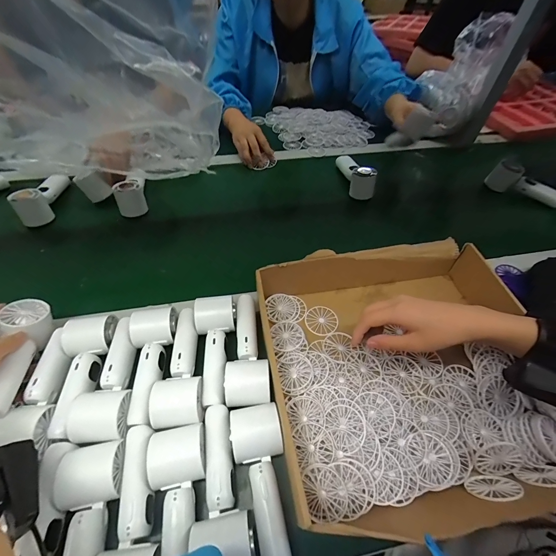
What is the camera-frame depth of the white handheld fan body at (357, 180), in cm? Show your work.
Opposite edges: (350, 157), (350, 197)
Actual size across the line of sight ≈ 9.5 cm
Size in pixels = 197 − 157 = 40 px
Focal length ≈ 290 px
Distance = focal length × actual size ÷ size in pixels = 290 × 9.5 ÷ 40 = 68.9 cm
